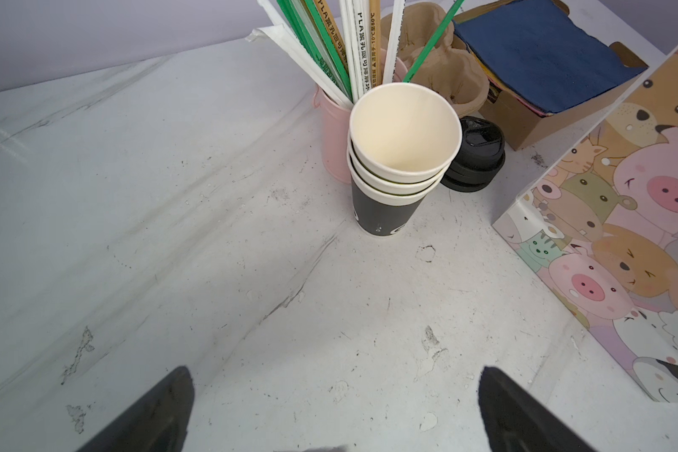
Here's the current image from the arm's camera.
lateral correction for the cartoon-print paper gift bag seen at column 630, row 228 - right
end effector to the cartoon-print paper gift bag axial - 13 cm
